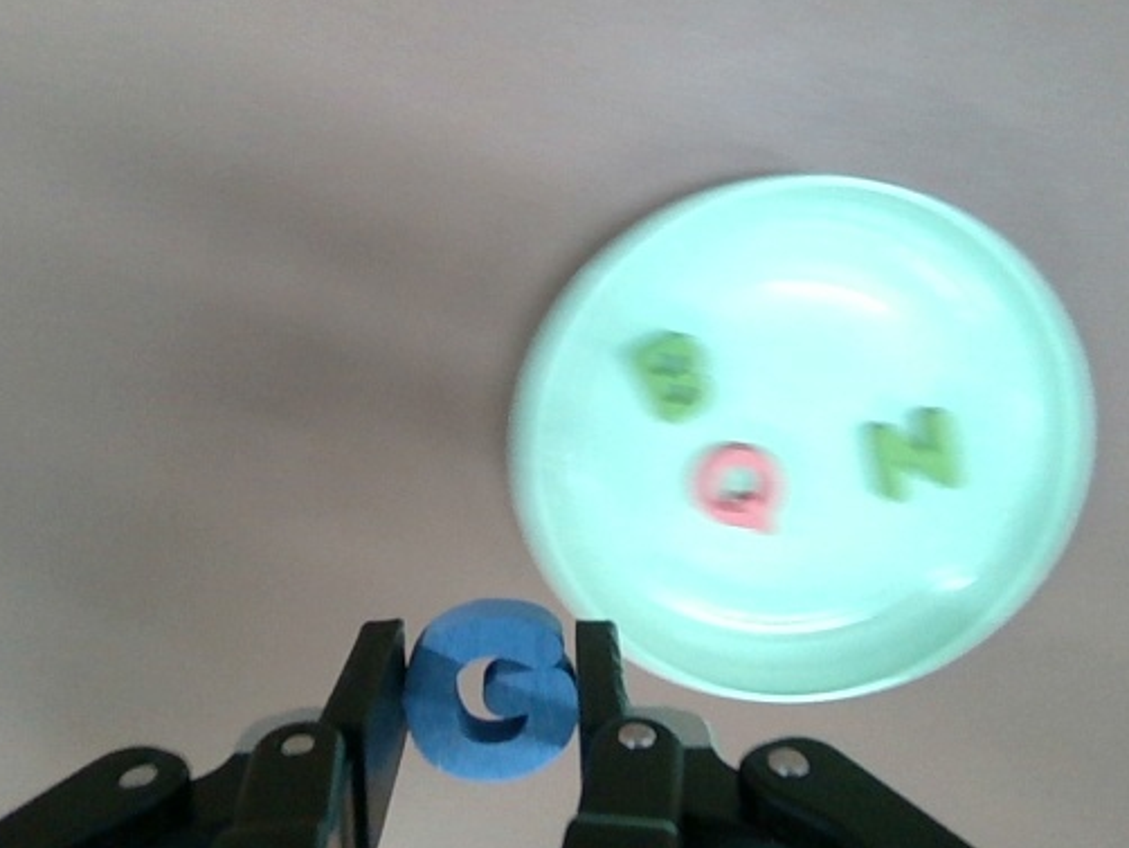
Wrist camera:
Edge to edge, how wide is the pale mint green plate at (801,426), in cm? 20.4 cm
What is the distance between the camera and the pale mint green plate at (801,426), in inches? 12.9 in
